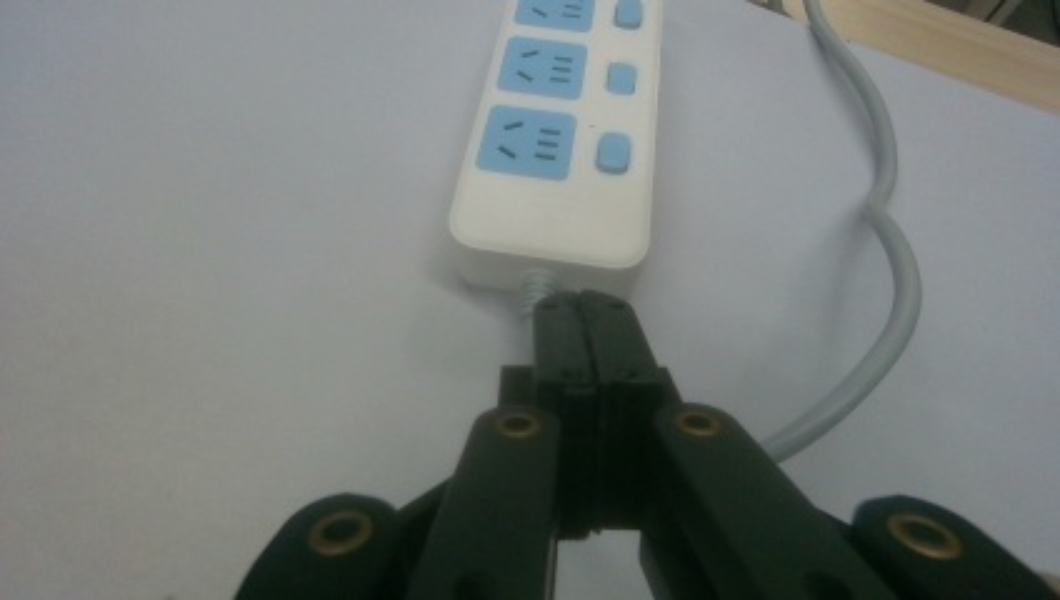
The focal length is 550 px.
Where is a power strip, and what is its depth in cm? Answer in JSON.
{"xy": [551, 213], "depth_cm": 19.2}
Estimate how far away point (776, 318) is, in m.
0.208
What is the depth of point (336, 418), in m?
0.185
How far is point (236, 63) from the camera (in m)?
0.263
